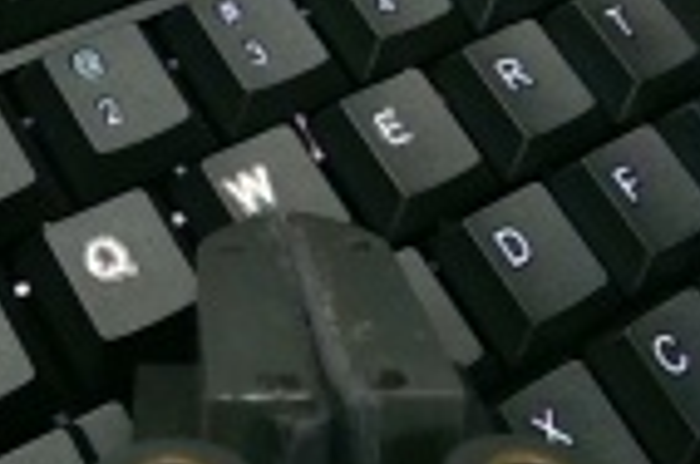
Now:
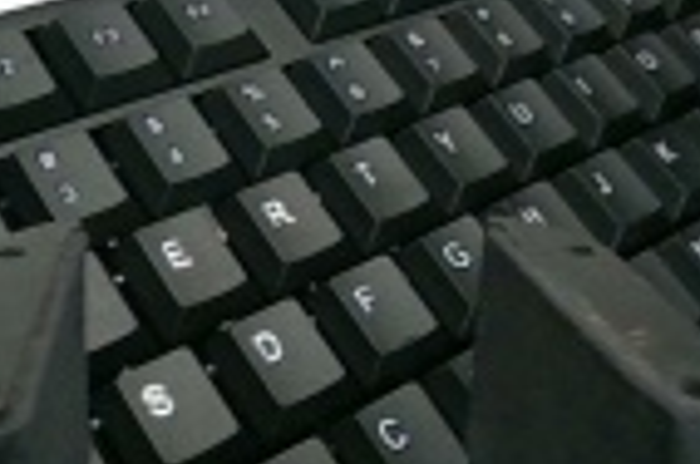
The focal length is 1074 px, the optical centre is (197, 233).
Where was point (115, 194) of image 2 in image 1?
[314, 54]
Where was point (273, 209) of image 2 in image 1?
[508, 69]
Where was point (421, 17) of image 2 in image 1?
out of view
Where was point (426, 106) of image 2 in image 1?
out of view
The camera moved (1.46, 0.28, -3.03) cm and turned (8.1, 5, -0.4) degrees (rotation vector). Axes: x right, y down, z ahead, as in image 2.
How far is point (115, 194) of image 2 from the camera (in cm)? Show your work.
Same point in image 1: (314, 54)
Lens distortion: small
Without the rotation = (314, 54) rotated by (-8.1, -5, 0.4) degrees = (219, 209)
Shift in x = 219 - 115 = 104 px
Pixels from centre = 219 - 197 = 22 px
Depth = (focal length * move right - pixels from centre * move ahead) / shift = (1074 * 1.46 - 22 * (-3.03)) / 104 = (1568.04 - (-66.66)) / 104 = 1634.7 / 104 = 15.7 cm
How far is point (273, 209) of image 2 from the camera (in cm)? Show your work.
Same point in image 1: (508, 69)
Lens distortion: small
Without the rotation = (508, 69) rotated by (-8.1, -5, 0.4) degrees = (406, 226)
Shift in x = 406 - 273 = 133 px
Pixels from centre = 406 - 197 = 209 px
Depth = (focal length * move right - pixels from centre * move ahead) / shift = (1074 * 1.46 - 209 * (-3.03)) / 133 = (1568.04 - (-633.27)) / 133 = 2201.31 / 133 = 16.6 cm
